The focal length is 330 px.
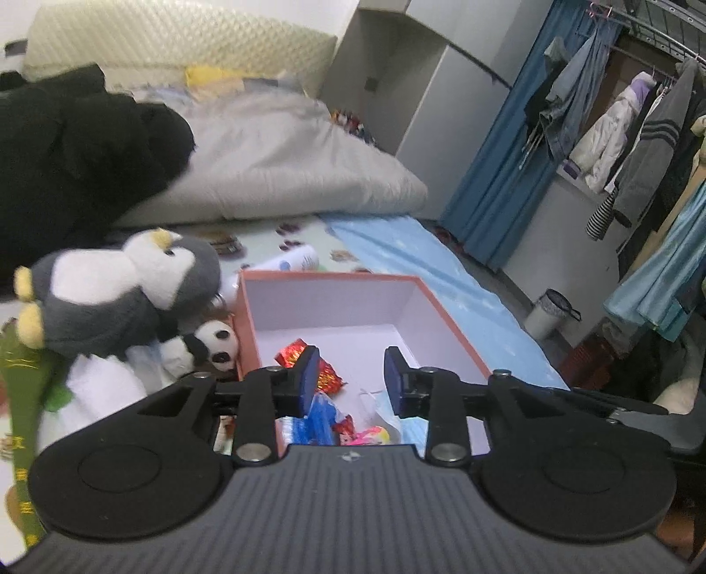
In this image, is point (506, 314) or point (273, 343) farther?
point (506, 314)

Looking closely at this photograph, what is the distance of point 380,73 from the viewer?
191.8cm

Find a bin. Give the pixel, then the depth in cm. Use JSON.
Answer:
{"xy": [550, 314], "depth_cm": 183.9}

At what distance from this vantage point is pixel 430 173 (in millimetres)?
2175

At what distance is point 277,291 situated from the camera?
468 millimetres

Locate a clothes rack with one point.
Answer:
(640, 133)

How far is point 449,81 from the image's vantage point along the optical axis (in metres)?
1.668

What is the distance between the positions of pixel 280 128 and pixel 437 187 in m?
1.591

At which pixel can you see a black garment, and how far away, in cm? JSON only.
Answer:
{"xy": [80, 155], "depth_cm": 37.0}

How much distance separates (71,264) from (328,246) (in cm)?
55.8

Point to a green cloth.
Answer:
[22, 398]

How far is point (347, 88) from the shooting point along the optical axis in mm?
1899

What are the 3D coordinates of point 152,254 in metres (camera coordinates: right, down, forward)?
(-0.272, -0.030, 0.391)

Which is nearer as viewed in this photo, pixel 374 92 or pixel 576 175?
pixel 576 175

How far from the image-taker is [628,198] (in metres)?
0.728

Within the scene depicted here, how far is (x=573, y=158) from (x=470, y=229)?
3.682ft

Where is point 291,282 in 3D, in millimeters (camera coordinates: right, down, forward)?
(-87, 7, 468)

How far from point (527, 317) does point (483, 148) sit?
1260 mm

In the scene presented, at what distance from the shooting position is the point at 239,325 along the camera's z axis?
16.41 inches

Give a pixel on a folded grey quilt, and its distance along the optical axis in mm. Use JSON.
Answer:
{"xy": [287, 159], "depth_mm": 850}

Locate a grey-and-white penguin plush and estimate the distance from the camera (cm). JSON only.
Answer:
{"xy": [133, 283], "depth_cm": 36.6}

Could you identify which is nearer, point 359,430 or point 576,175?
point 359,430

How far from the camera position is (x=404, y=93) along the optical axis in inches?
71.05
